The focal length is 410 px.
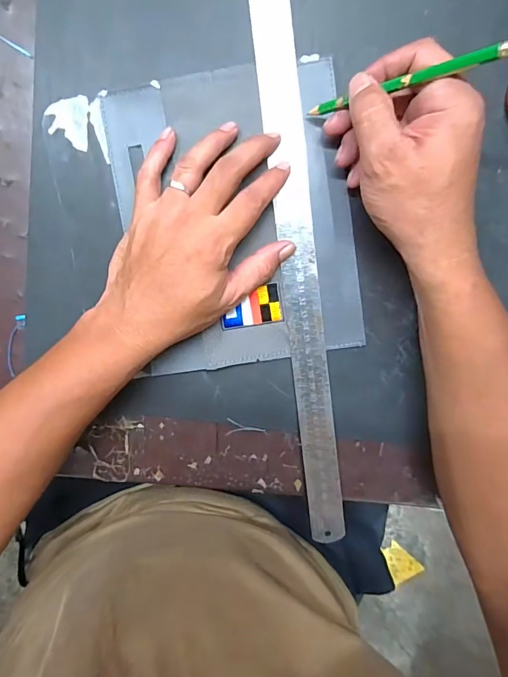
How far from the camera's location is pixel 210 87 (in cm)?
28.6

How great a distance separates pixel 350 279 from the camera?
320 millimetres

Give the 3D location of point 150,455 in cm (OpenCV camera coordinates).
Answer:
(-9.0, 9.9, 35.3)

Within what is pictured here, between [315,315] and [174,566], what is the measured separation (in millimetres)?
209

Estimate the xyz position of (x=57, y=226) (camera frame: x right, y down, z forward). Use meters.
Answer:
(-0.155, -0.088, 0.305)

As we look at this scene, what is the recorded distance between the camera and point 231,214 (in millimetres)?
266

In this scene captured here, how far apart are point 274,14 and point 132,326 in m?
0.246

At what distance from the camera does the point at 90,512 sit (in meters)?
0.435

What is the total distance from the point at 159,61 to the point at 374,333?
0.266 m

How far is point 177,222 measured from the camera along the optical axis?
0.264 meters

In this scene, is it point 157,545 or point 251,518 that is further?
point 251,518

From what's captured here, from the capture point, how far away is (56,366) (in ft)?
0.886

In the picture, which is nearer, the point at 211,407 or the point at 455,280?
the point at 455,280

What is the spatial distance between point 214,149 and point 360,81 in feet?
0.339

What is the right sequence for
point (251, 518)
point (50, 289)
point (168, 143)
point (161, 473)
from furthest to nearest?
point (251, 518) > point (161, 473) > point (50, 289) > point (168, 143)

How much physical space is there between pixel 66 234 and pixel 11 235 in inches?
1.76

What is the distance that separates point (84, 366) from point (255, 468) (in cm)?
17.4

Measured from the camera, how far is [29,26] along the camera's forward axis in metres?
0.273

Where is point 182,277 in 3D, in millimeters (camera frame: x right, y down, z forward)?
(-48, -41, 266)

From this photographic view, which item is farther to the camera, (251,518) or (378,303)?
(251,518)

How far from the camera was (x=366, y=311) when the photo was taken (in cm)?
32.8

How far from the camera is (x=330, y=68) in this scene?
0.286 metres

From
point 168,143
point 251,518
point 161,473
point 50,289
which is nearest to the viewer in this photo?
point 168,143
